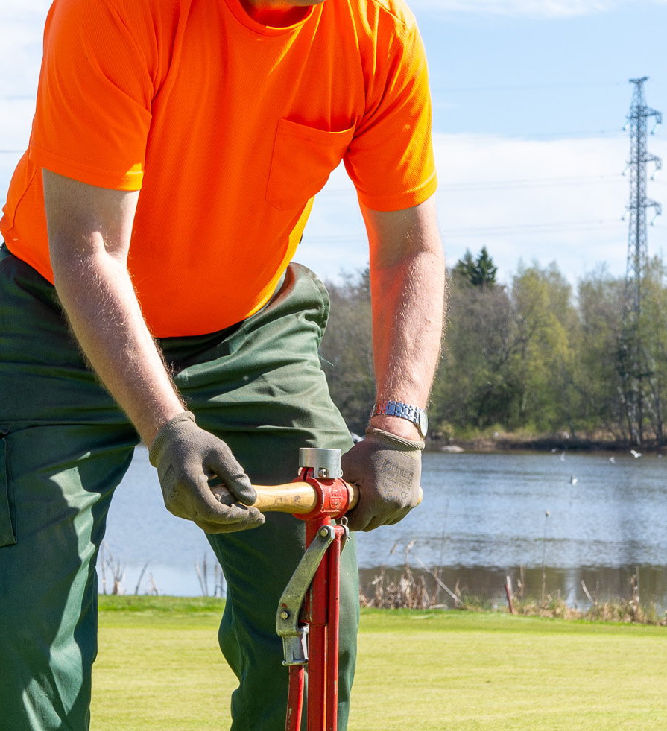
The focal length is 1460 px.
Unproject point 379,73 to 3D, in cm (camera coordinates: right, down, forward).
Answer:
(9, -58, 294)

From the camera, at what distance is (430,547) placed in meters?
29.2

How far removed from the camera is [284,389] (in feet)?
9.87

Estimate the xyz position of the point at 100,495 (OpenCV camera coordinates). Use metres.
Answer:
(-0.45, 0.25, 2.81)

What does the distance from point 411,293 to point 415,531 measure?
31.1 metres

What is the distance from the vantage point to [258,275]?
299 cm

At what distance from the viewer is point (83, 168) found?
2603 millimetres

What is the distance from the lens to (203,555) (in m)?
24.2

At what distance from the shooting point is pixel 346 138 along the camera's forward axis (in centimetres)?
291

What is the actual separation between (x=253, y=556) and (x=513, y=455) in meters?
73.7

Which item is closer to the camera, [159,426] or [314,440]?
[159,426]

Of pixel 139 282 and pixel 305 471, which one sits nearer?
pixel 305 471

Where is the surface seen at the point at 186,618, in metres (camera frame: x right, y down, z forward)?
(-1.25, 2.16, 12.39)

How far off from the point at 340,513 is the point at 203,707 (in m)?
3.53

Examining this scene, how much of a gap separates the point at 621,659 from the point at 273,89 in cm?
657

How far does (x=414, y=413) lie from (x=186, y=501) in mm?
630

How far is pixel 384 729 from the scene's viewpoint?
5.22m

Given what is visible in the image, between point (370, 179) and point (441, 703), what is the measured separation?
3579 mm

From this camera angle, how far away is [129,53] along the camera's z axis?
103 inches

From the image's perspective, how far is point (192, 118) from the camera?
2767 mm
